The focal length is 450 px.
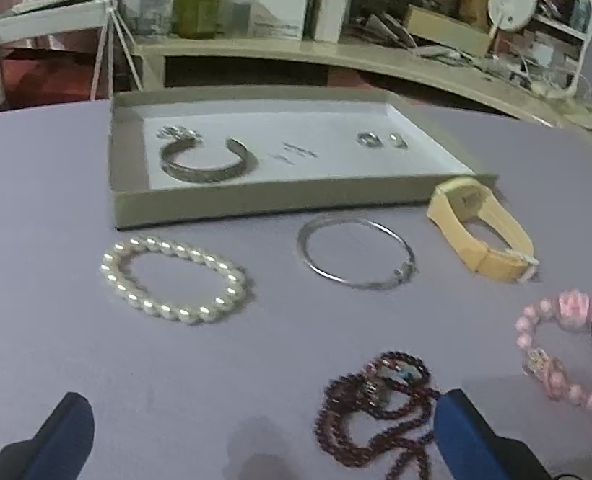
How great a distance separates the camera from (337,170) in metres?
0.356

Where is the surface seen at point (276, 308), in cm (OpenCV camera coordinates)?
(-1.0, 3.5, 22.7)

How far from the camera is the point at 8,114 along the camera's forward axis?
1.309ft

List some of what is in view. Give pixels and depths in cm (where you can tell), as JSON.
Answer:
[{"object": "beaded bracelet", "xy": [567, 356]}, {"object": "tray", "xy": [268, 208], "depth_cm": 28.5}, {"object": "cuff bangle", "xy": [203, 161]}]

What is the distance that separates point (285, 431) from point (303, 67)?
2.723 ft

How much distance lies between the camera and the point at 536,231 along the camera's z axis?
1.105ft

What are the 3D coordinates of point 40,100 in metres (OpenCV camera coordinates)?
(-0.431, -0.250, 0.644)

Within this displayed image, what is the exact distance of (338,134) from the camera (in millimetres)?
419

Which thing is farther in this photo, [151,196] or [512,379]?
[151,196]

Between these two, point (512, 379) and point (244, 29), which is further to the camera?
point (244, 29)

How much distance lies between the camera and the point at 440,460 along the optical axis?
0.545ft

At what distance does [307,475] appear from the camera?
15.5 cm

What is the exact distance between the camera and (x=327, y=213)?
0.993 ft

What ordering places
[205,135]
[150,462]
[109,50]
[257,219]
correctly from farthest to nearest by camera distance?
[109,50] → [205,135] → [257,219] → [150,462]

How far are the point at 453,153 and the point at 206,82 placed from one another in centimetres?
56.2

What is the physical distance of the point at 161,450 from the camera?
0.154 metres

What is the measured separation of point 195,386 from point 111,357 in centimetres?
4.2

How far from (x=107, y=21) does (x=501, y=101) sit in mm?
703
